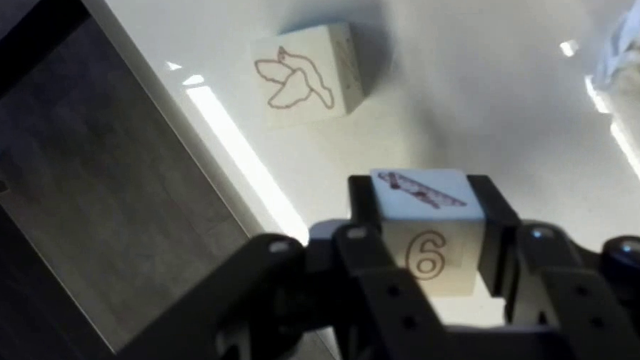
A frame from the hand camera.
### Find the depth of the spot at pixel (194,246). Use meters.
About 1.371 m

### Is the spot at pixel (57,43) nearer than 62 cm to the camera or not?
No

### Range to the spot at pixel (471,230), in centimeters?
About 14.4 cm

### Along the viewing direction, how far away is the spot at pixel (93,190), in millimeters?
About 1374 mm

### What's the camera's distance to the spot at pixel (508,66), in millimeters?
About 179 mm

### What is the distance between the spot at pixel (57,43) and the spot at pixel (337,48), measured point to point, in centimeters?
About 127.7 cm

